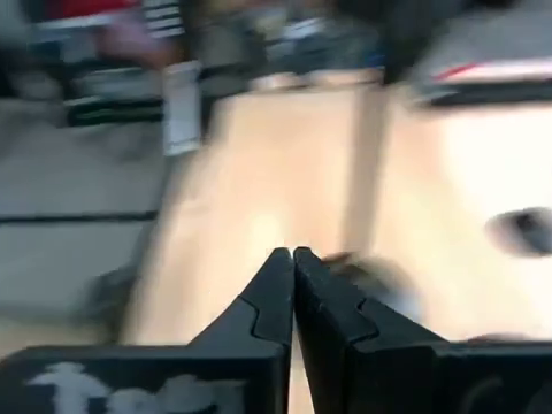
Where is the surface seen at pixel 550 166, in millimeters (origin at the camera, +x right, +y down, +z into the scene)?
(377, -56, 525)

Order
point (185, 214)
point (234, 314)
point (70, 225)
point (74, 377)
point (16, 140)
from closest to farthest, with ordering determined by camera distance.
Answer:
point (74, 377)
point (234, 314)
point (185, 214)
point (70, 225)
point (16, 140)

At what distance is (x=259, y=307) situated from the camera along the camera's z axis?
0.230 feet

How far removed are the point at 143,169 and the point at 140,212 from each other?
1.204ft

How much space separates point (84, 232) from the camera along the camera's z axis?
168.7cm

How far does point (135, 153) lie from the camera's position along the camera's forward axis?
7.129ft

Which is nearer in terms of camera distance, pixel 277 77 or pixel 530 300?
pixel 530 300

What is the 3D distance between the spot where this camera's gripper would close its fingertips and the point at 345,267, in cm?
12.1

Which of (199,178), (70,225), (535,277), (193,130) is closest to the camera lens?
(535,277)

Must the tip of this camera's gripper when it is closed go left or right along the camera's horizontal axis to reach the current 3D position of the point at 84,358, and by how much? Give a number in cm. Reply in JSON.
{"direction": "left", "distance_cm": 2.4}

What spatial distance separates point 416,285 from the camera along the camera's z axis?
1.279 ft

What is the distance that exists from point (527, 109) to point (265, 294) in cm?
73.3

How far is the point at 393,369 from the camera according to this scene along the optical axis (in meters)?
0.045

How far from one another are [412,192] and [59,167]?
85.00 inches

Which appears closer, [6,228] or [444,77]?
[444,77]

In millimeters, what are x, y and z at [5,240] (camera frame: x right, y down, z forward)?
(-1254, 157, 1679)

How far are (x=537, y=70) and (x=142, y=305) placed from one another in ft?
2.651

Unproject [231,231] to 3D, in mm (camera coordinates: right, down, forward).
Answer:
(-31, 17, 257)

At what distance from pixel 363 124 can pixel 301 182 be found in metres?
0.105

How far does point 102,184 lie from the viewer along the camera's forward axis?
195.4 cm

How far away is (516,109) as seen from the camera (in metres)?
0.646

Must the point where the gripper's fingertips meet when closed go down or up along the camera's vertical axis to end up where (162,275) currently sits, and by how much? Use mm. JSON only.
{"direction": "down", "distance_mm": 57}

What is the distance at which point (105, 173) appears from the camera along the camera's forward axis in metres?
2.037

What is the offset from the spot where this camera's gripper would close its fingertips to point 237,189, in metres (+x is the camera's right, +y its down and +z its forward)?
(-0.037, -0.032, 0.182)

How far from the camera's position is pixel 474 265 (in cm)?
40.6

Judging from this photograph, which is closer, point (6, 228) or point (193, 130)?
point (193, 130)

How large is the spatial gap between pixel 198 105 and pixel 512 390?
23.45 inches
